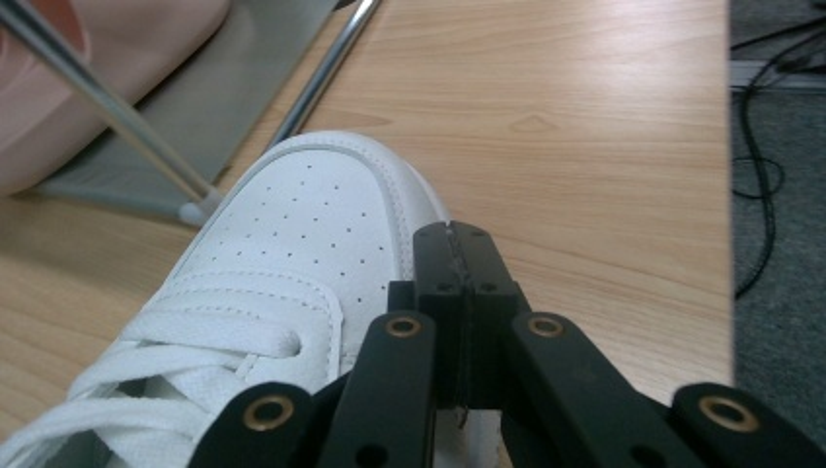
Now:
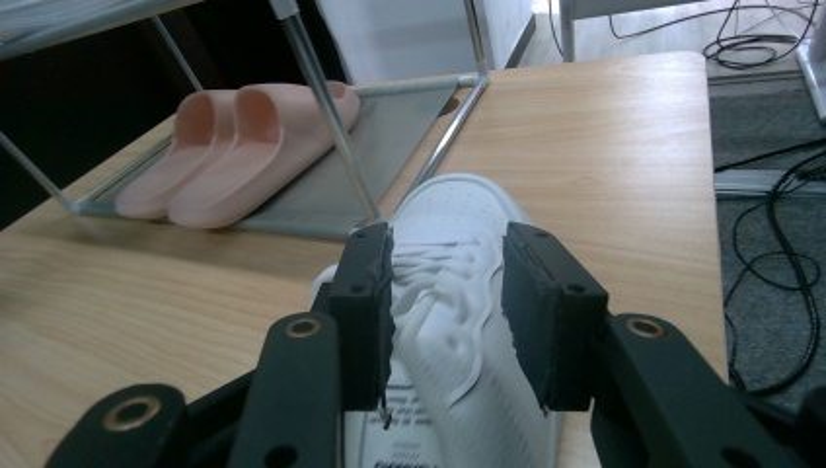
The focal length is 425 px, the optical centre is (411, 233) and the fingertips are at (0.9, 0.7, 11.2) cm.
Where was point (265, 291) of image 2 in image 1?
[62, 305]
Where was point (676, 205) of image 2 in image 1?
[671, 169]
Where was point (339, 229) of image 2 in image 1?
[168, 205]
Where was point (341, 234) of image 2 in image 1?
[170, 213]
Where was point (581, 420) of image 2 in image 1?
out of view
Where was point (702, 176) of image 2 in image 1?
[710, 119]
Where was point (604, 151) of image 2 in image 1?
[566, 71]
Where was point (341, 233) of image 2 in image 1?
[170, 211]
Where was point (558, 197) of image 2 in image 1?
[489, 154]
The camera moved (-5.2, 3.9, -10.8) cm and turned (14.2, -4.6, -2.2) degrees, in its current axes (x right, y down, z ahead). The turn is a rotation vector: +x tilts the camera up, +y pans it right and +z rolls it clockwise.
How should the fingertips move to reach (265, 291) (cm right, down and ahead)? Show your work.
Same point in image 1: (62, 305)
Lens distortion: small
Without the rotation = (62, 305) rotated by (-14.2, 4.6, 2.2) degrees = (90, 399)
Disparity in x = 90 − 265 = -175 px
Pixels from centre = 90 − 411 = -321 px
Depth = (focal length × move right − pixels from centre × move ahead) ÷ disparity = (425 × (-5.2) − (-321) × (-10.8)) ÷ (-175) = (-2210 − 3466.8) ÷ (-175) = -5676.8 ÷ (-175) = 32.4 cm
Right of the camera = (x − centre x) × depth ÷ focal length = (265 − 411) × 32.4 ÷ 425 = -11.1 cm
Down from the camera = (y − centre y) × depth ÷ focal length = (291 − 233) × 32.4 ÷ 425 = 4.4 cm
Offset = (right, down, depth) − fingertips = (-11.1, 4.4, 32.4) − (0.9, 0.7, 11.2) = (-12.0, 3.7, 21.2) cm
If I closed now, would that point be between the fingertips? no
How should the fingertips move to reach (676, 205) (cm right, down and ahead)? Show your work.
Same point in image 1: (671, 169)
Lens distortion: small
Without the rotation = (671, 169) rotated by (-14.2, 4.6, 2.2) degrees = (720, 286)
Disparity in y = 286 − 205 = 81 px
Pixels from centre = 286 − 233 = 53 px
Depth = (focal length × move down − pixels from centre × move ahead) ÷ disparity = (425 × 3.9 − 53 × (-10.8)) ÷ 81 = (1657.5 − (-572.4)) ÷ 81 = 2229.9 ÷ 81 = 27.5 cm
Right of the camera ≈ 17.3 cm
Down from the camera ≈ -1.8 cm
Offset = (right, down, depth) − fingertips = (17.3, -1.8, 27.5) − (0.9, 0.7, 11.2) = (16.4, -2.5, 16.3) cm
If I closed now, would that point be between the fingertips? no
